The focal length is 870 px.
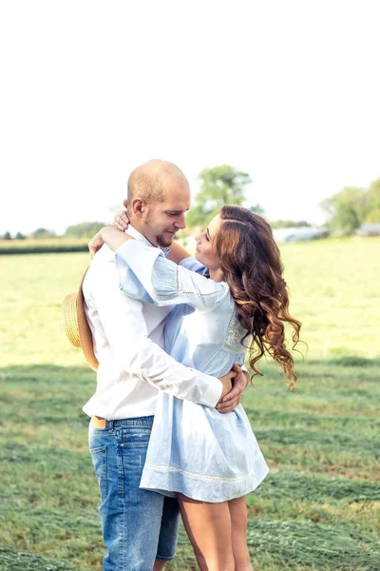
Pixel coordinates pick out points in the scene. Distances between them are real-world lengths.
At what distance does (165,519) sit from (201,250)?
862 mm

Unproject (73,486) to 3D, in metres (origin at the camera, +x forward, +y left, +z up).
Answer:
(5.18, 0.70, -1.20)

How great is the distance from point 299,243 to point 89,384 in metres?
36.6

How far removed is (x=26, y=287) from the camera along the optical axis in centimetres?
2345

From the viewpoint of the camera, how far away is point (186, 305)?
2.62 meters

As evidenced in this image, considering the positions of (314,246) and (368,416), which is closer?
(368,416)

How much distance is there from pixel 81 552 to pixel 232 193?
58880mm

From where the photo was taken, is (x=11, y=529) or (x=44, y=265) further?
(x=44, y=265)

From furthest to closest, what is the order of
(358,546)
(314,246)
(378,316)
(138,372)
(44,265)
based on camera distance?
(314,246) → (44,265) → (378,316) → (358,546) → (138,372)

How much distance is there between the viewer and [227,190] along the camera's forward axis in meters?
62.3

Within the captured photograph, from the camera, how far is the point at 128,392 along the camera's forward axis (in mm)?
2576

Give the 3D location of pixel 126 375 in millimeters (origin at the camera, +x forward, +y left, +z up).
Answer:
(2572, 188, -267)

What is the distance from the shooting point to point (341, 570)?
12.9 ft

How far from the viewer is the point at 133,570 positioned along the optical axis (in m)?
2.52

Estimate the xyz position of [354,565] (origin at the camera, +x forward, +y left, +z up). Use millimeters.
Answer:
(3984, -759, -1289)

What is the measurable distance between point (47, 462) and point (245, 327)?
3.50m

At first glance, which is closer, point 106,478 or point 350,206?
point 106,478

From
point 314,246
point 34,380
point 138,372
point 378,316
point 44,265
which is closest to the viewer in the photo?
point 138,372

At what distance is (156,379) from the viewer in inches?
95.7

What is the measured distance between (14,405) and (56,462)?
2116 mm

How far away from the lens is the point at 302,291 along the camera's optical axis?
19.6 m

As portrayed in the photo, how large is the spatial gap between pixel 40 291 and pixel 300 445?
1668 cm

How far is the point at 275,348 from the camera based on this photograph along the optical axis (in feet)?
8.69
